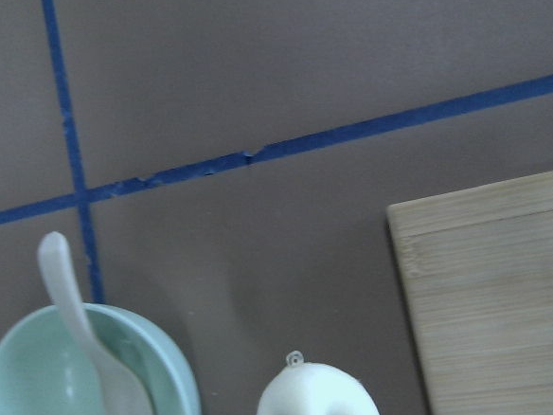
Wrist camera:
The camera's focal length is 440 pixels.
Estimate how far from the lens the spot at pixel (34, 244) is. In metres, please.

approximately 0.324 metres

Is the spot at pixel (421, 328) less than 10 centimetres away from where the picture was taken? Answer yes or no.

no

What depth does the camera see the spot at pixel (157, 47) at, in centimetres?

approximately 30.6 centimetres

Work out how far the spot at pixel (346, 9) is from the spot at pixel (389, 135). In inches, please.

approximately 3.3 inches

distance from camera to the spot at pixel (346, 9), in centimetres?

approximately 27.7 centimetres

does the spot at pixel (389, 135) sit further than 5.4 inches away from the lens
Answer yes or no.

yes

